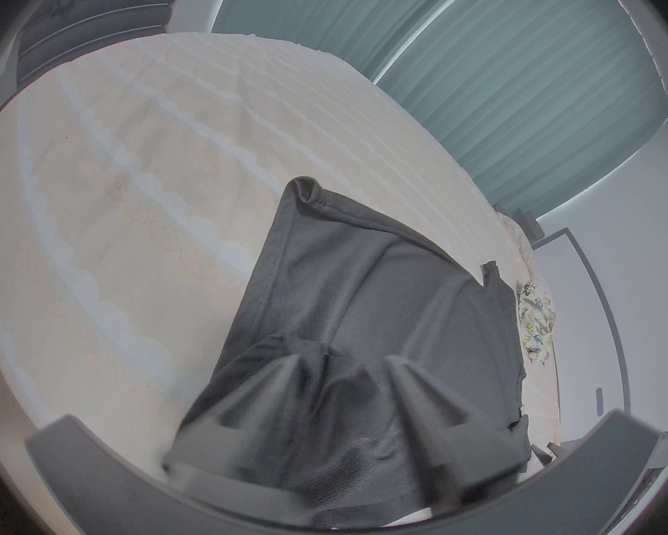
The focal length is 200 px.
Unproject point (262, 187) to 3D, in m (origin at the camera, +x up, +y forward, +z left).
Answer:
(0.067, 0.154, 0.061)

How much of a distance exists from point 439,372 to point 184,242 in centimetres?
24.2

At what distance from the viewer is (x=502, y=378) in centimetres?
24.9

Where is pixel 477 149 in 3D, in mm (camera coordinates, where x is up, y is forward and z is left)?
(875, 1116, -1074)

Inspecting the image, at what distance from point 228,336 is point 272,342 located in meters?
0.026

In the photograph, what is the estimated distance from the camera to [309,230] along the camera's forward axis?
6.30 inches

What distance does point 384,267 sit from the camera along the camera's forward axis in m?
0.187

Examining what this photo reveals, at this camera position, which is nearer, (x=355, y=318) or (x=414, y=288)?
(x=355, y=318)

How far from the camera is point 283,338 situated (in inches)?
4.27

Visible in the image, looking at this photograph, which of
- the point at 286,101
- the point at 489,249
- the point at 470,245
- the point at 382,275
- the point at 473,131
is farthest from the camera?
the point at 473,131

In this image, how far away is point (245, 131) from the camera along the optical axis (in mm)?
168

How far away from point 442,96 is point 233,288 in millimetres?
1632

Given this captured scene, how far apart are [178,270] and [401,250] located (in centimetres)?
20.4

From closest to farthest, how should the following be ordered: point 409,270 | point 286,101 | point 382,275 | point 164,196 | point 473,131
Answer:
point 164,196 → point 382,275 → point 409,270 → point 286,101 → point 473,131

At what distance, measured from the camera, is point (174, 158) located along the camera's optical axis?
118 mm

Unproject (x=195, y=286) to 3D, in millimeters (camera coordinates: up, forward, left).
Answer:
(-12, 101, 80)

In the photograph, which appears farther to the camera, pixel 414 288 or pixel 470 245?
pixel 470 245

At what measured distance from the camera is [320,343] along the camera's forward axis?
0.120 metres

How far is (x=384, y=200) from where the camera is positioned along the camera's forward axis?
0.251 metres

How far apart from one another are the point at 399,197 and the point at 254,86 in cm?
28.1

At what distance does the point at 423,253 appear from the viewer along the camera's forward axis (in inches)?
9.46

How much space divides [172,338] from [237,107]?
0.804 ft

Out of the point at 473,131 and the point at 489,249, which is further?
the point at 473,131
